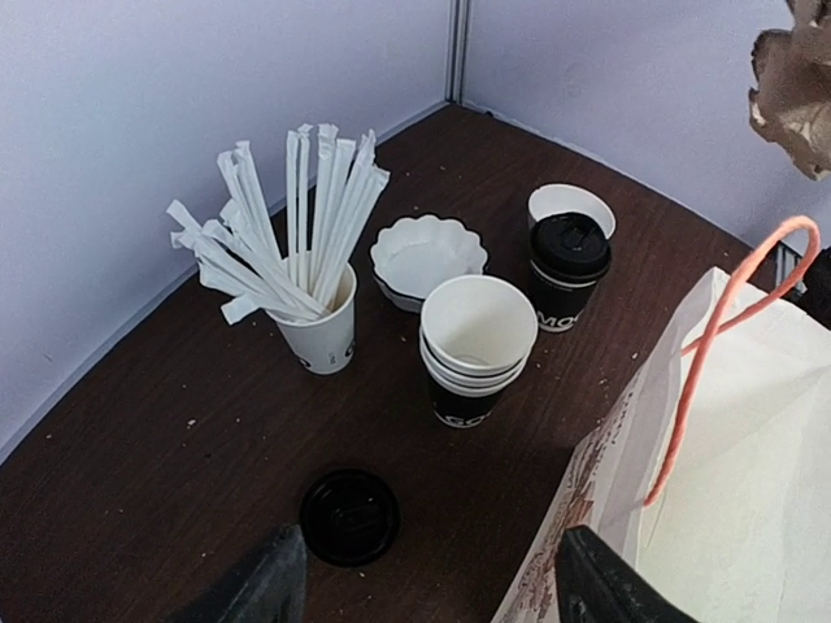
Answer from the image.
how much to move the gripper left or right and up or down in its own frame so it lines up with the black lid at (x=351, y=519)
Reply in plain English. Go 2.8 inches left and 8.6 inches down.
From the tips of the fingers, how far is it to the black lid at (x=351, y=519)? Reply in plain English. About 11.8 inches.
